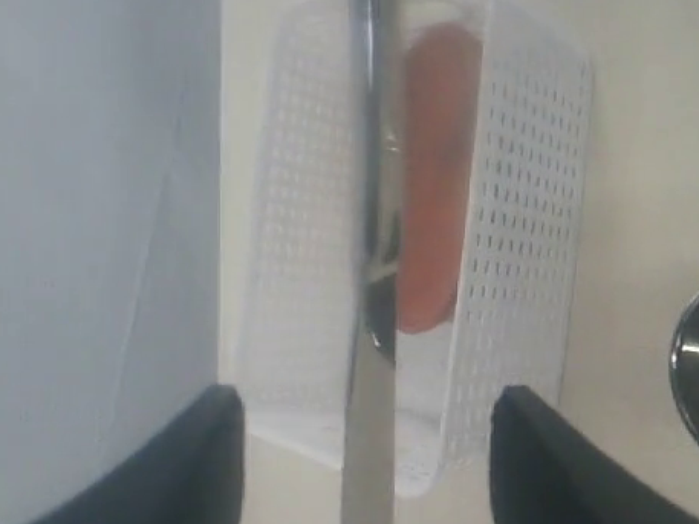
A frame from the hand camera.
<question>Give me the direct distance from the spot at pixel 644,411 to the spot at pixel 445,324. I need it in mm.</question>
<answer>107 mm</answer>
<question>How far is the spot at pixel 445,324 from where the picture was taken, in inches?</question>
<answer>15.2 in</answer>
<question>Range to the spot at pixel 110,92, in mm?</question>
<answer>686 mm</answer>
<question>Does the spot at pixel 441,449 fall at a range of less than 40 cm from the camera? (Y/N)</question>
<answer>Y</answer>
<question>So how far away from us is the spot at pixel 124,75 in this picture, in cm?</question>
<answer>69.5 cm</answer>
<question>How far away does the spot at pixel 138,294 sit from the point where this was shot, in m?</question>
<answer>0.670 m</answer>
